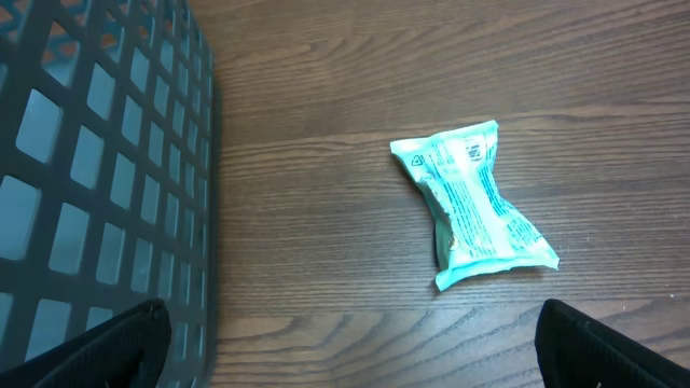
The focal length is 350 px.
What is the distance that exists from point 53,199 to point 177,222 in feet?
0.29

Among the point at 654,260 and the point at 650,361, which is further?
the point at 654,260

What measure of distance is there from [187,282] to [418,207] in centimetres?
18.0

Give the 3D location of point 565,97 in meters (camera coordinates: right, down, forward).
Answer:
(0.195, -0.087, 0.309)

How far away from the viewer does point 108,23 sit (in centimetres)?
17.8

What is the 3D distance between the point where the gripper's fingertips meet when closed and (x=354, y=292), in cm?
18.0

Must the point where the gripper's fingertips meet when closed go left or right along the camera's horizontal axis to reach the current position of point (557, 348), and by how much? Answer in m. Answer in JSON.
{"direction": "right", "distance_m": 0.048}

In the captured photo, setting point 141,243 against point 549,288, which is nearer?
point 141,243

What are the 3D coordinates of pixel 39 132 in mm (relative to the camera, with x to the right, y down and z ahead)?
(-113, -23, 127)

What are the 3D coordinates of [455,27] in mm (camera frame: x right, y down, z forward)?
(113, -173, 360)

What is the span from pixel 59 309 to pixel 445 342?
221mm

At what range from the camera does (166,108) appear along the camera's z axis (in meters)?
0.22

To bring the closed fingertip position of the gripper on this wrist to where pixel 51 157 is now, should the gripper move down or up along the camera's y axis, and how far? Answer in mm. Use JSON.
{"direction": "up", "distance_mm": 47}

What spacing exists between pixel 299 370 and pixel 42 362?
21.7 centimetres

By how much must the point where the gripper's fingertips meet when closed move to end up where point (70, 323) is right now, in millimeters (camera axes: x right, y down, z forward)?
(-99, 13, 30)

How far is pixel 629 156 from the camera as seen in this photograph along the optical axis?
27.9cm

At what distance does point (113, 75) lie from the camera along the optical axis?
17.2cm

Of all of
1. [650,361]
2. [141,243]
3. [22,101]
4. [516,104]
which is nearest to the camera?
[650,361]

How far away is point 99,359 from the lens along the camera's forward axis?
65 mm

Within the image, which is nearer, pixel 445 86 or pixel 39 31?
pixel 39 31

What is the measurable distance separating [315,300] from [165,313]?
194 mm

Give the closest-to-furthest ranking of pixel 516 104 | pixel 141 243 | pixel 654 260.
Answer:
pixel 141 243 < pixel 654 260 < pixel 516 104

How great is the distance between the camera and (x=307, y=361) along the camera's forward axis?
0.26 meters

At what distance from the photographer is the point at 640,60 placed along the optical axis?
1.023 ft

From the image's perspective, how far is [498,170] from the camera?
0.29 meters

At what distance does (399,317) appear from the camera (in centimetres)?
25.8

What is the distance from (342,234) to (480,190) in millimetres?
113
